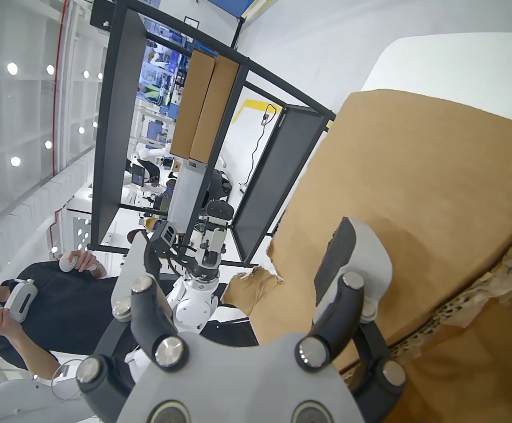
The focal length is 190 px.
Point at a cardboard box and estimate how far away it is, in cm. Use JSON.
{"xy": [201, 65], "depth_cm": 52.1}
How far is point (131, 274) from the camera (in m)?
0.088
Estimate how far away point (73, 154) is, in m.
4.437
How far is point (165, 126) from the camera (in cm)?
363.5
